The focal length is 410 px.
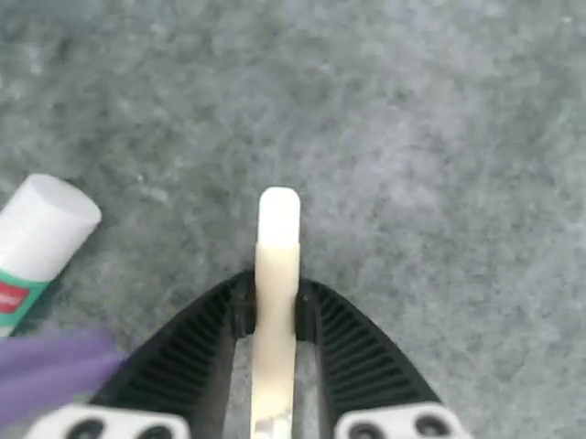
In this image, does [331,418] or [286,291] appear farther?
[286,291]

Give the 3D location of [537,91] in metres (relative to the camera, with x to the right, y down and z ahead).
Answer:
(0.067, -0.036, 0.117)

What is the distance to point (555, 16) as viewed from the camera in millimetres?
115

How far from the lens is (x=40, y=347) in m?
0.124

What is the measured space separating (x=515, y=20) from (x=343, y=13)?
1.89 inches

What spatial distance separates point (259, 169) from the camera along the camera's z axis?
12.0 centimetres

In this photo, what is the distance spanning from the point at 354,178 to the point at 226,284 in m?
0.048

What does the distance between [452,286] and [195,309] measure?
7.4 centimetres

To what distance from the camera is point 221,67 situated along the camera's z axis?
0.116 metres

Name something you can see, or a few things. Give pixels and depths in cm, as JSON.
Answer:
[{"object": "slim cream pen", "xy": [276, 248], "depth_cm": 11.9}, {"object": "glue stick", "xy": [40, 237], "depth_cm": 10.7}]

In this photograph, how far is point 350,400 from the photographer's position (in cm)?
8.2

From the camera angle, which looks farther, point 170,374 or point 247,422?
point 247,422

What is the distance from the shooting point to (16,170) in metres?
0.120

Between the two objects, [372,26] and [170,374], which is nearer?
[170,374]

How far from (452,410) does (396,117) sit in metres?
0.091

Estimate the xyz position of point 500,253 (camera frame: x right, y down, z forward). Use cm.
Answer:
(5.8, 1.0, 12.2)

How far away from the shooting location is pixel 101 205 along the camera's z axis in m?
0.121

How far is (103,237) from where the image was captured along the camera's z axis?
12.2cm
